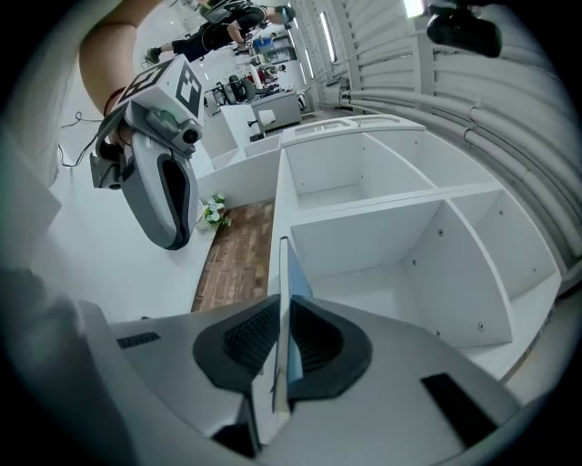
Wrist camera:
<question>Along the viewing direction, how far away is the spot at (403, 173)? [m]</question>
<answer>Around 0.27 meters.</answer>
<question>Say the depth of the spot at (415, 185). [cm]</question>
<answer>Around 24 centimeters.</answer>
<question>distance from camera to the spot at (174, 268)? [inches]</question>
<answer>Around 18 inches.</answer>
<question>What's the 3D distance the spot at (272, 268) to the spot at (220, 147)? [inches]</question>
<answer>Around 61 inches.</answer>
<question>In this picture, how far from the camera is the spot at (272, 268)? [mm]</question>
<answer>Around 176 millimeters.</answer>
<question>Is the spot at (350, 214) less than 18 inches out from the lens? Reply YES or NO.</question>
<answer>YES.</answer>
